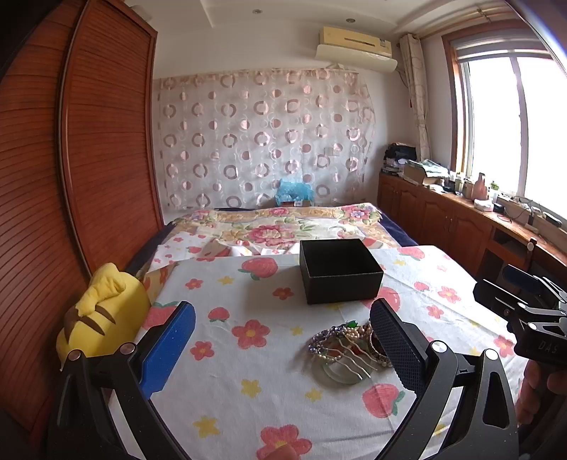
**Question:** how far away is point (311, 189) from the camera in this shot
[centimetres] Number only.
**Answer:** 222.0

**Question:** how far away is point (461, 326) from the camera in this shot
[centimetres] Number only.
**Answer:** 25.9

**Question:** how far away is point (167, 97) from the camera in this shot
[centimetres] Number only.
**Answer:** 164.1

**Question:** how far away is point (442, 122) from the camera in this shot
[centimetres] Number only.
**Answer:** 148.0

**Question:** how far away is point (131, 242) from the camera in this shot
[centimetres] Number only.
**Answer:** 91.6

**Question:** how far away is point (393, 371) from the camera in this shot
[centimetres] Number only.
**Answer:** 22.0

